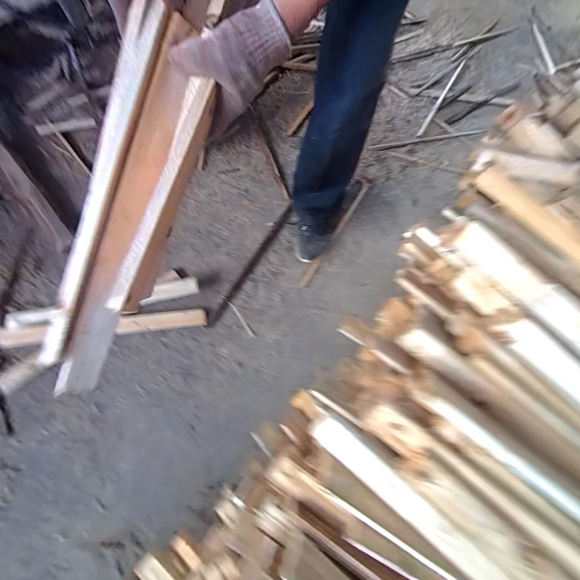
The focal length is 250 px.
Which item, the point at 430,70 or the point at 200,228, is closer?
the point at 200,228

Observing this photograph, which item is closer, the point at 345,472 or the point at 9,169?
the point at 345,472

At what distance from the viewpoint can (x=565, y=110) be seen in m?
0.552

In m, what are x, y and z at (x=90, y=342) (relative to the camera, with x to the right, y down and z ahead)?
(-0.262, 0.068, 0.322)

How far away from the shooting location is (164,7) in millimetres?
276

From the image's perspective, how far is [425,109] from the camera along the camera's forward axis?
3.241ft

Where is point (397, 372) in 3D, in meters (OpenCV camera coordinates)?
(0.161, 0.124, 0.370)

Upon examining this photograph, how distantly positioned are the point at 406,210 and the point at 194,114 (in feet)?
2.590

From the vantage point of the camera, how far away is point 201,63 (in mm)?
280

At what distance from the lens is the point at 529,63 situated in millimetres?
1080

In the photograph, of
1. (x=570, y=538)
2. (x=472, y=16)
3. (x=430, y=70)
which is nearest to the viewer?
(x=570, y=538)

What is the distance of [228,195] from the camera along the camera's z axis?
0.833 m

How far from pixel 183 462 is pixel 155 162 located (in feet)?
2.201

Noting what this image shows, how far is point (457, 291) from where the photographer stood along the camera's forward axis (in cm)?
44.3

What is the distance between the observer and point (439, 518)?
0.939 feet

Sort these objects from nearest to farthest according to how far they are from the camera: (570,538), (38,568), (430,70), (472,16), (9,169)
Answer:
(570,538)
(38,568)
(9,169)
(430,70)
(472,16)

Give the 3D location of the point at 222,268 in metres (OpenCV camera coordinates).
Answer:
(-0.210, -0.066, 0.770)

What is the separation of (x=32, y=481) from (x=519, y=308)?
1.001 meters

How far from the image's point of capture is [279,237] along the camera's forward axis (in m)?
0.812

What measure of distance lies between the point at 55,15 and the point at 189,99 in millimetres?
1193

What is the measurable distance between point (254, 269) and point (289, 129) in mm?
559

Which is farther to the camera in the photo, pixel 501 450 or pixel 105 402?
pixel 105 402

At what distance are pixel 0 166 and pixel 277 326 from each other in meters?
0.918
